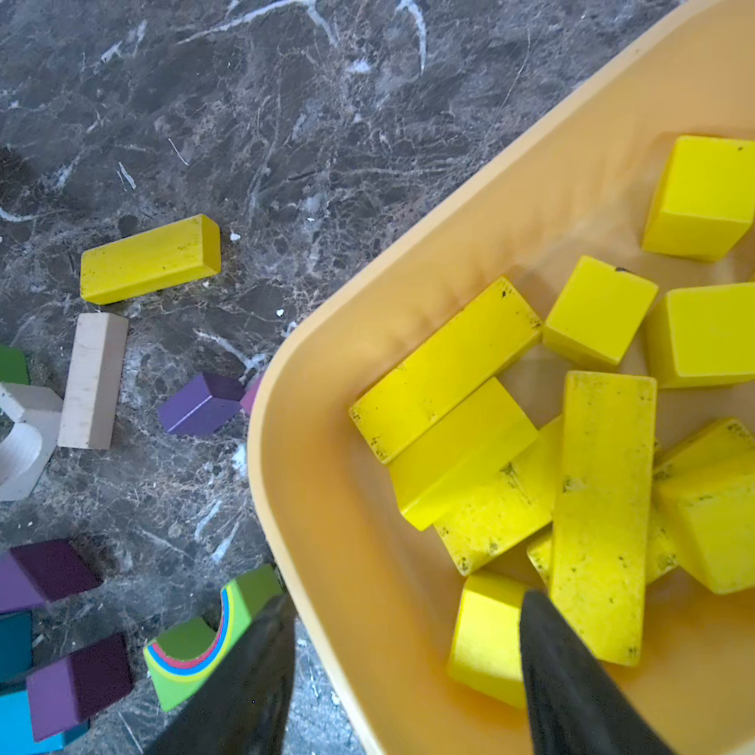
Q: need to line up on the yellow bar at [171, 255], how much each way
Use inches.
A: 5.4 in to the left, then 1.4 in up.
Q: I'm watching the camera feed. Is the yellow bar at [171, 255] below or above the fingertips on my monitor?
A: Above.
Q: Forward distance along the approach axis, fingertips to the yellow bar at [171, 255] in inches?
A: Around 7.1 in.
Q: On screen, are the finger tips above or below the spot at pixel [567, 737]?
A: Above.
